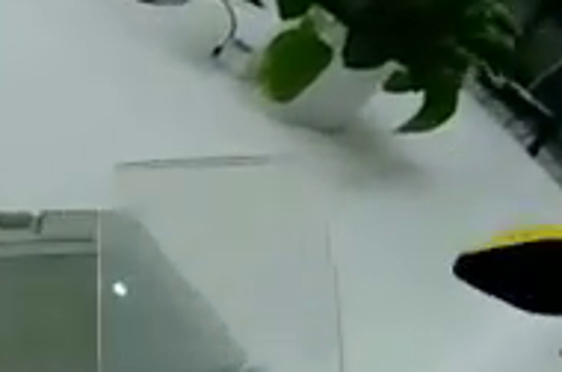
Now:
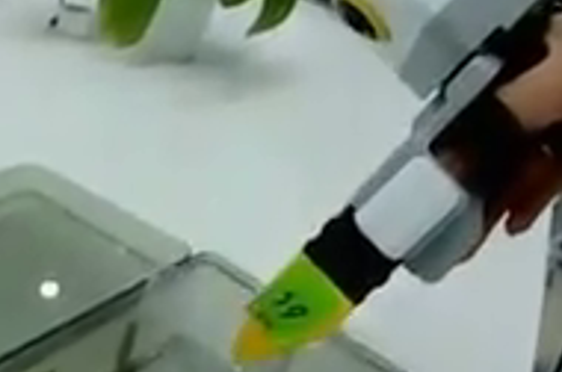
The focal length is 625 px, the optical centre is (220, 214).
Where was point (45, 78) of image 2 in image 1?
[187, 110]
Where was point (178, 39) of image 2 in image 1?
[331, 109]
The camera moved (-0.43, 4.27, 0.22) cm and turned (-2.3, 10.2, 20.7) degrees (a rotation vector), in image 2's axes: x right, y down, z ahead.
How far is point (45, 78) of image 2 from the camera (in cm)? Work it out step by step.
Match in image 1: (187, 110)
Lens distortion: too large to triangulate
Depth ≈ 55.3 cm
